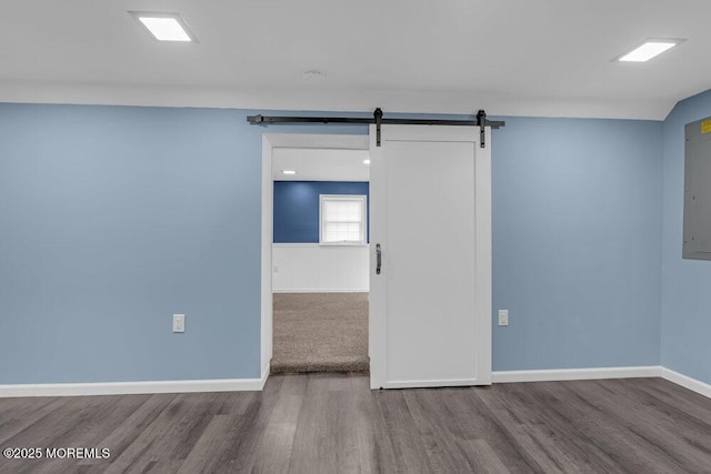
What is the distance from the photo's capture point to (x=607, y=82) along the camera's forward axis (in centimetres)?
266

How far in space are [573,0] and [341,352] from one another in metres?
2.97

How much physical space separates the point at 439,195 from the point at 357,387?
1.59 metres

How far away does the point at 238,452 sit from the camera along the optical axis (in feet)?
6.69

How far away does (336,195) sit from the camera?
24.5ft

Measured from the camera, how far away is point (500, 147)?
299 centimetres

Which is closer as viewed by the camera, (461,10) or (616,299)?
(461,10)

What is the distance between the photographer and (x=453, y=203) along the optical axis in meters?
2.90

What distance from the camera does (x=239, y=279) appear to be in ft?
9.37

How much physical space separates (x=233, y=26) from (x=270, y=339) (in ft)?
7.86

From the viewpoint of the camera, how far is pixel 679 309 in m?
2.96

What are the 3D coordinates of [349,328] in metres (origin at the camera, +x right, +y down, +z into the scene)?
(-0.07, 1.06, 4.41)

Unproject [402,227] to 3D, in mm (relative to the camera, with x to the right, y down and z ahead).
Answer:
(358, -76, 2883)

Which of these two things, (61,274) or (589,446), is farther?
(61,274)

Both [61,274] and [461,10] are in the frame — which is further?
[61,274]

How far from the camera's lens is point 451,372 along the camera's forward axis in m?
2.90

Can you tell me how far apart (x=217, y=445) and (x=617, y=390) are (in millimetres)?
2813

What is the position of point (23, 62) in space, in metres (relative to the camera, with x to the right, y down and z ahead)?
(-2.07, -1.09, 2.37)

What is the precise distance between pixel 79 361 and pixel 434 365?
2.60 metres

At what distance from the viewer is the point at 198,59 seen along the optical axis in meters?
2.34

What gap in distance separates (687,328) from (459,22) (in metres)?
2.85
